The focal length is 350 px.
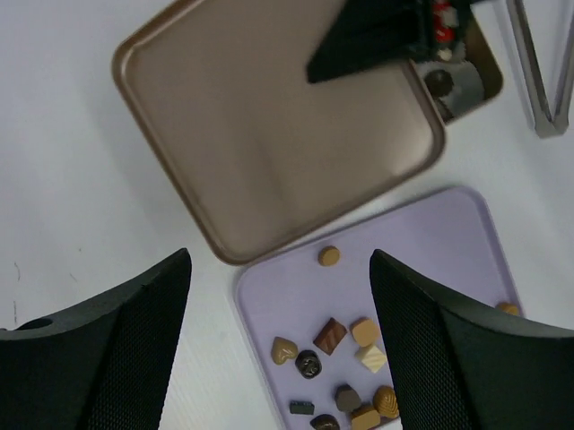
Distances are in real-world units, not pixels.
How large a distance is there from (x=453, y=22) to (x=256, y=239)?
18.9 cm

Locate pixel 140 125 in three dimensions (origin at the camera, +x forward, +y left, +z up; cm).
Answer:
(26.8, 11.3, 7.0)

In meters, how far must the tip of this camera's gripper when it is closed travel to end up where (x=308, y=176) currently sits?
0.121

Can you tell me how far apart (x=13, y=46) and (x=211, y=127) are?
268 mm

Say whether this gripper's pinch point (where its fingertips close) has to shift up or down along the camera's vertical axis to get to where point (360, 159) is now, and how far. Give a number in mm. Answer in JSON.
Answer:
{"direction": "up", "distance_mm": 60}

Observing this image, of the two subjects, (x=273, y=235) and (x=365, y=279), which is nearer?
(x=273, y=235)

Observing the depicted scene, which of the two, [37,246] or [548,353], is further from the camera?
[37,246]

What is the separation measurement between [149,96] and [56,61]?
184mm

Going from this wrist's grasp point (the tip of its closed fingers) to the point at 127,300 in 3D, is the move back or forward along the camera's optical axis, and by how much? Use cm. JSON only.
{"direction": "back", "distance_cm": 5.7}

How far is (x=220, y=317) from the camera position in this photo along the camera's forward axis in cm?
37.8

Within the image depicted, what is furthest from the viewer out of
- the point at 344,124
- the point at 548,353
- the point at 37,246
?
the point at 37,246

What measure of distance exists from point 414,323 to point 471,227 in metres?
0.361

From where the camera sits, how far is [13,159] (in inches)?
14.05

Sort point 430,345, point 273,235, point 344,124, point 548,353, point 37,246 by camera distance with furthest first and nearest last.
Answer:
point 37,246 → point 273,235 → point 344,124 → point 430,345 → point 548,353

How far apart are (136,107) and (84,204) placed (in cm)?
15.5

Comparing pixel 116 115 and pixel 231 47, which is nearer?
pixel 231 47

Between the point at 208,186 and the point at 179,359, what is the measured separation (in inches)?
8.24

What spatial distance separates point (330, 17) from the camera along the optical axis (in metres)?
0.238

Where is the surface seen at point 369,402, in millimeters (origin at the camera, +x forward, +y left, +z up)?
(393, -92, -209)

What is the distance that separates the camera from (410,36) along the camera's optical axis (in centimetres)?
20.6

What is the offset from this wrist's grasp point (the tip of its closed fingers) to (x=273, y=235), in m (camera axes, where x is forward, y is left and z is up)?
(0.120, 0.007, 0.004)

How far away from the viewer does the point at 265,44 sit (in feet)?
0.819

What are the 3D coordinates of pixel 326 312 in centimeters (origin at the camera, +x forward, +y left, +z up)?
(39.0, -4.3, -10.5)

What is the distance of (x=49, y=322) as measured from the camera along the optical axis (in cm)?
7.8

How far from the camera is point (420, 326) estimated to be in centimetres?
9.5

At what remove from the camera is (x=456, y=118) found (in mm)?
361

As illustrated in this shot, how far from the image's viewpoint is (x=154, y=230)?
372mm
